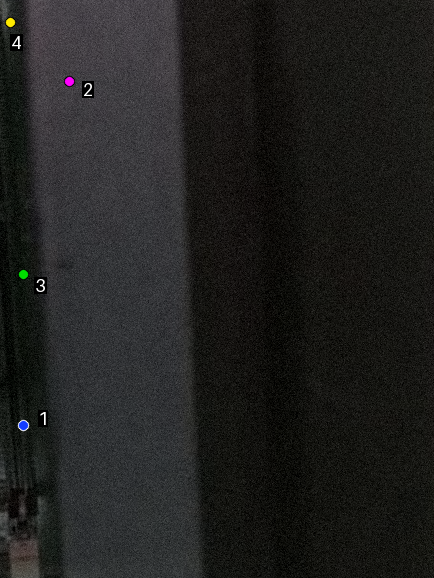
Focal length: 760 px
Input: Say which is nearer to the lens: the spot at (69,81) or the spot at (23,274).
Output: spot at (69,81)
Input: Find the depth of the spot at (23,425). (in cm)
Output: 17.3
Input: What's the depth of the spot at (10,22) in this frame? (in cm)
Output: 16.9
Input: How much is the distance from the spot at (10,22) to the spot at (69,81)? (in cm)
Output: 8.5
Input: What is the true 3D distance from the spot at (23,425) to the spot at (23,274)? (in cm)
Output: 3.5
